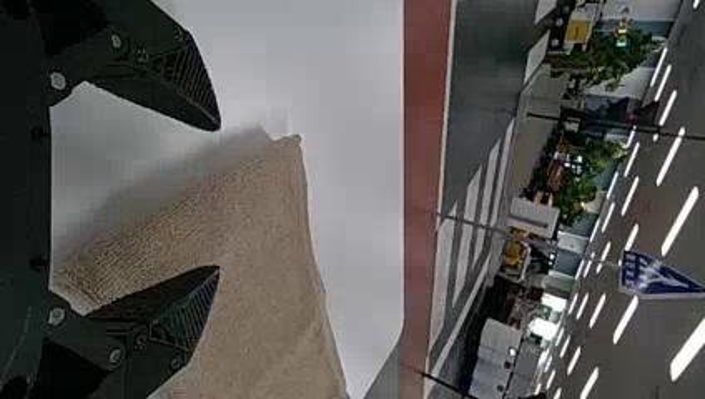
The image puts the towel at <256, 250> at a depth of 29 cm.
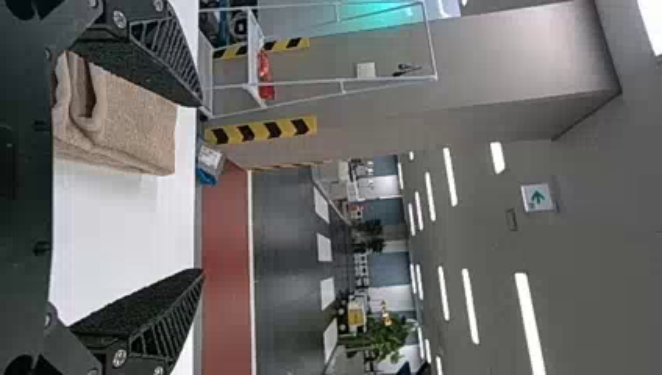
The image puts the spot at <464, 349> at a depth of 677 cm.
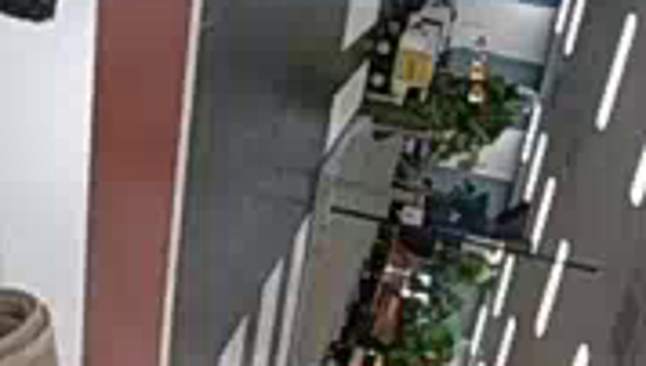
The image puts the spot at <150, 154> at a depth of 303 cm.
